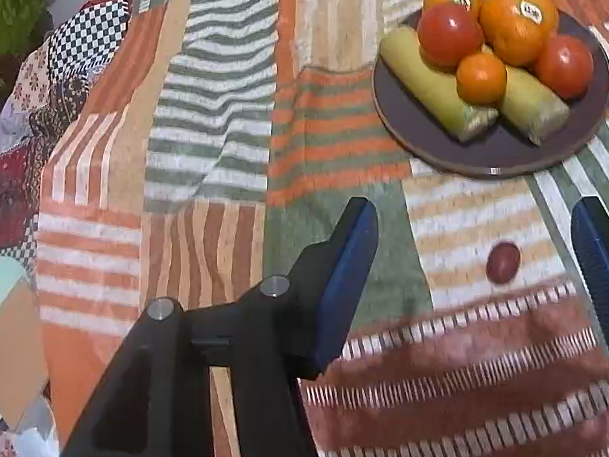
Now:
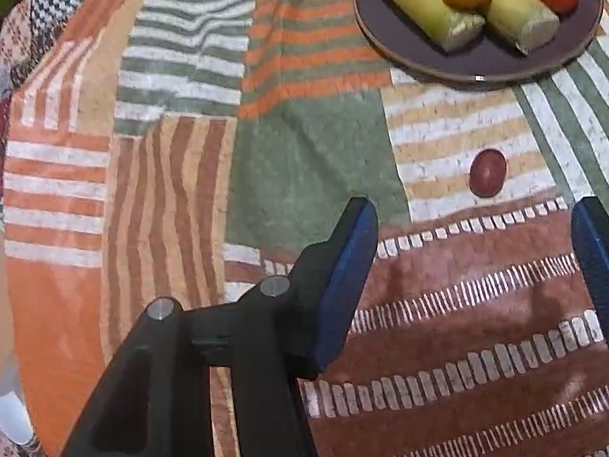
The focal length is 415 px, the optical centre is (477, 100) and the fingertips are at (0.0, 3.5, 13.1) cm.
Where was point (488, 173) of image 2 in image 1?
[503, 265]
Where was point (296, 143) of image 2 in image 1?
[323, 232]
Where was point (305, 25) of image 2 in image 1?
[326, 113]
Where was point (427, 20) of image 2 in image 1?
[443, 112]
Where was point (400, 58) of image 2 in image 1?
[419, 150]
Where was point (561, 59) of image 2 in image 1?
[572, 146]
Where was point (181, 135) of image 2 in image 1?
[213, 221]
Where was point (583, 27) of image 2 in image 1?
[593, 111]
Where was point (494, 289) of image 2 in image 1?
[509, 369]
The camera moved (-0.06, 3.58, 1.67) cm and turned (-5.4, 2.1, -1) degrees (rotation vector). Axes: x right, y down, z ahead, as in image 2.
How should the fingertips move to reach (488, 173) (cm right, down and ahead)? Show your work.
In image 1: (503, 265)
Lens distortion: too large to triangulate
Depth by eye: about 22.2 cm
Right of the camera = (x - centre x) * depth / focal length = (488 - 477) * 22.2 / 415 = 0.6 cm
Down from the camera = (y - centre y) * depth / focal length = (173 - 100) * 22.2 / 415 = 3.9 cm
Offset = (right, down, depth) - fingertips = (0.6, 3.9, 22.2) - (0.0, 3.5, 13.1) = (0.6, 0.4, 9.1) cm
Is that point where the fingertips would close? no
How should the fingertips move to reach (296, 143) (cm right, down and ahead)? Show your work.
In image 1: (323, 232)
Lens distortion: too large to triangulate
Depth by eye: about 23.9 cm
Right of the camera: about -11.2 cm
Down from the camera: about 2.7 cm
Offset = (right, down, depth) - fingertips = (-11.2, 2.7, 23.9) - (0.0, 3.5, 13.1) = (-11.2, -0.8, 10.8) cm
Is that point where the fingertips would close? no
